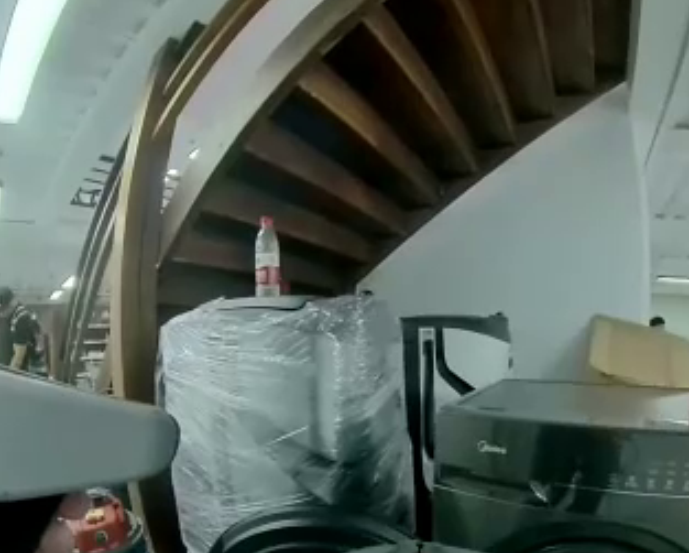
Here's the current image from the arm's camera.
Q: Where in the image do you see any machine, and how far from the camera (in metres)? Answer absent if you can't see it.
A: <615, 465>, 0.3 m
